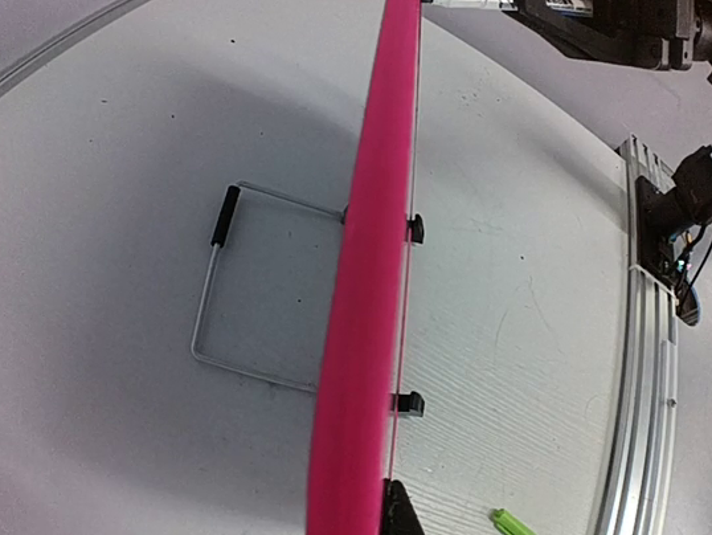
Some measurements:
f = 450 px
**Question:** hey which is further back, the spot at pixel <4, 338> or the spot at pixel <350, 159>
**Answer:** the spot at pixel <350, 159>

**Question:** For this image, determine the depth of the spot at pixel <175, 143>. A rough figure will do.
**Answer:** 367 millimeters

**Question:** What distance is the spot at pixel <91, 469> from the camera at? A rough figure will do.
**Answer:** 232 millimeters

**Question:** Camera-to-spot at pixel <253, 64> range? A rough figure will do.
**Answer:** 452 millimeters

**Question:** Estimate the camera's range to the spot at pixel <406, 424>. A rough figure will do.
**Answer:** 322 millimeters

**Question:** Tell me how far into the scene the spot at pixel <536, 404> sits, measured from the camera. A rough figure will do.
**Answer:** 370 millimeters

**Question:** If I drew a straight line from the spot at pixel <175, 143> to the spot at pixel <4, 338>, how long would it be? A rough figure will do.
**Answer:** 217 millimeters

